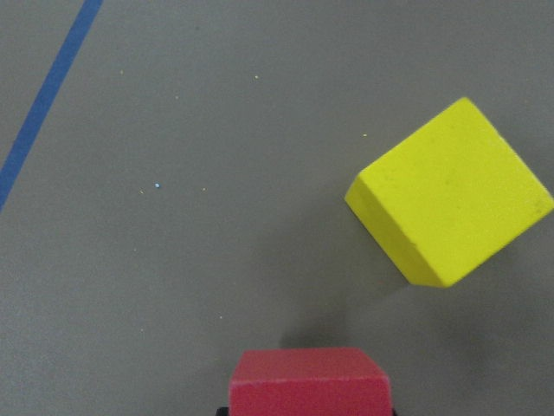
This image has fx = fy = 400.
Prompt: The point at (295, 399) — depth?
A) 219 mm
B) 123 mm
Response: B) 123 mm

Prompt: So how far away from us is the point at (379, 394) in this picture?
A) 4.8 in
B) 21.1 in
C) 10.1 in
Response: A) 4.8 in

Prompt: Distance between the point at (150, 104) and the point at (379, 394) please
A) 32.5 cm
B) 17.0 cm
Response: B) 17.0 cm

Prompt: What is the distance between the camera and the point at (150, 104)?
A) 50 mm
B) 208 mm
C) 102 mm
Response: B) 208 mm

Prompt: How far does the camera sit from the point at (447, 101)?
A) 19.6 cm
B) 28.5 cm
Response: A) 19.6 cm

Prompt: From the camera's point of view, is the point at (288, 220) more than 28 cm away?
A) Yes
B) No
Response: B) No

